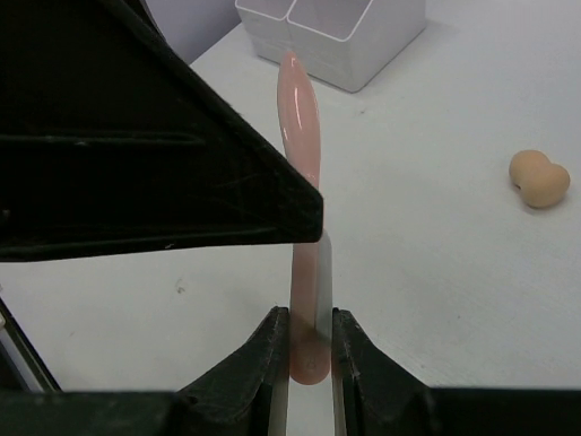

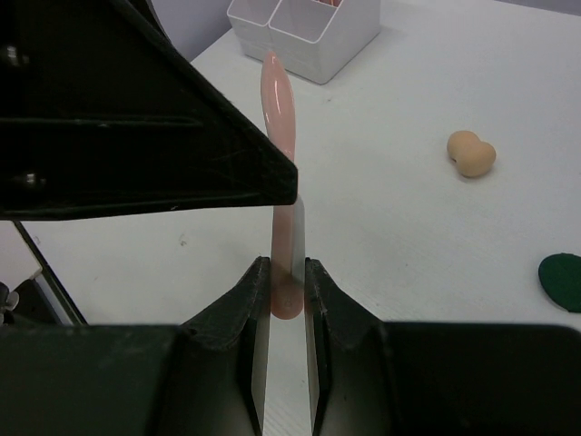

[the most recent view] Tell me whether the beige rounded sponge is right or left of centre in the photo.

right

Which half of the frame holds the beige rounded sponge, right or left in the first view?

right

